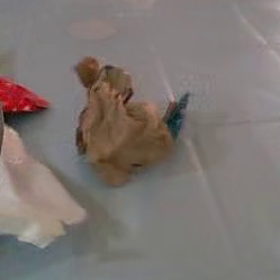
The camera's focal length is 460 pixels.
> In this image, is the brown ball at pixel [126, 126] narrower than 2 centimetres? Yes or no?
No.
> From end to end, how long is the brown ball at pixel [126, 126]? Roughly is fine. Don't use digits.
Seven centimetres.
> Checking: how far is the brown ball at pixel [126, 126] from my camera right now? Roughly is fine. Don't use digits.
Twenty-five centimetres.
